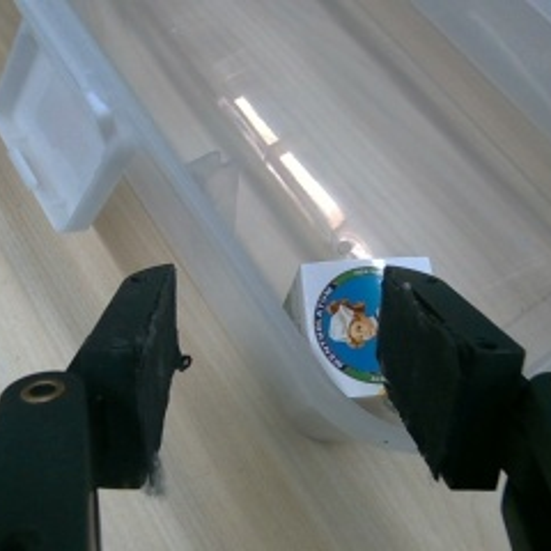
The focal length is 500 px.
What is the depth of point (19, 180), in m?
0.249
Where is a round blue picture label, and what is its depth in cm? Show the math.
Location: (350, 299)
Edges: (348, 272), (348, 375)
Size in pixels = 375 - 272 = 103 px
Physical size: about 3.3 cm
Depth = focal length * physical size / size in pixels = 500 * 3.3 / 103 = 16.0 cm
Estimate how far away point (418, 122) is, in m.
0.271
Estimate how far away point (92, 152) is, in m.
0.155
